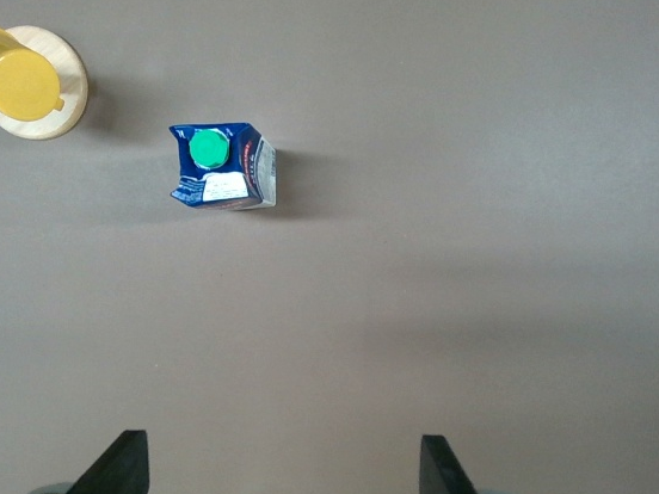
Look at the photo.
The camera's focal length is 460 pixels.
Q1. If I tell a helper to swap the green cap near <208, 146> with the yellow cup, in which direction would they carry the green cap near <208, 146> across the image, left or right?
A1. Left.

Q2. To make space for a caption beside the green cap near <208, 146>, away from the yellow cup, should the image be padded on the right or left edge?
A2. Right.

